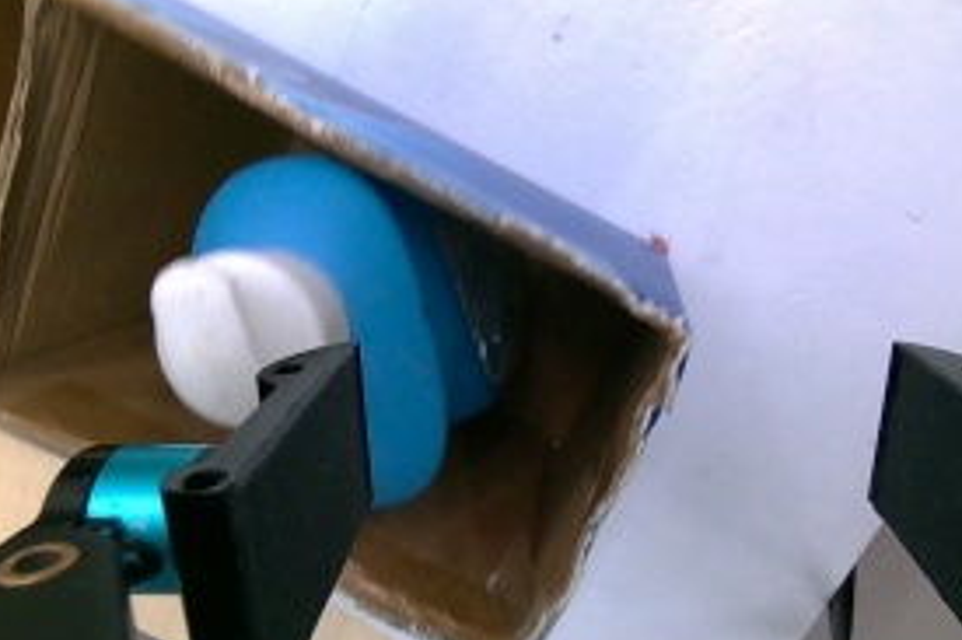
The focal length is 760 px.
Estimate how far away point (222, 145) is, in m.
0.252
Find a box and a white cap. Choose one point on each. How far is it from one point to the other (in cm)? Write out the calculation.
Box: at (78, 103), depth ≈ 17.8 cm
White cap: at (243, 306), depth ≈ 14.3 cm
Gap in the image plane ≈ 7.4 cm
Depth gap = 17.8 − 14.3 = 3.5 cm
Total distance = √(gap in the image plane² + depth gap²) = √(7.4² + 3.5²) = 8.2 cm
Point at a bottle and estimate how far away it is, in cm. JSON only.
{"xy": [313, 271], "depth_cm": 15.3}
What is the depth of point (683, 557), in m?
0.353
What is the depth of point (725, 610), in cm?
35.8
